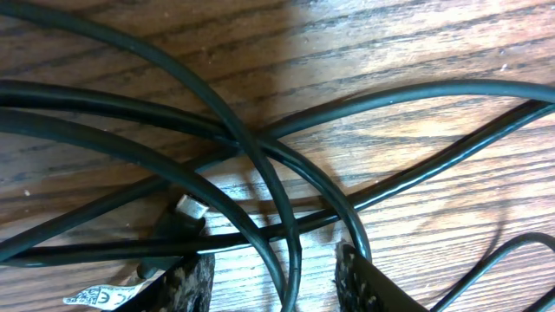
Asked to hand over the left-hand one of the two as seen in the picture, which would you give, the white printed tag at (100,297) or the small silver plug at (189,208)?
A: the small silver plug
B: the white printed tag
B
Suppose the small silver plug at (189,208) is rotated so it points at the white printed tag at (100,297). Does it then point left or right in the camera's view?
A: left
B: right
A
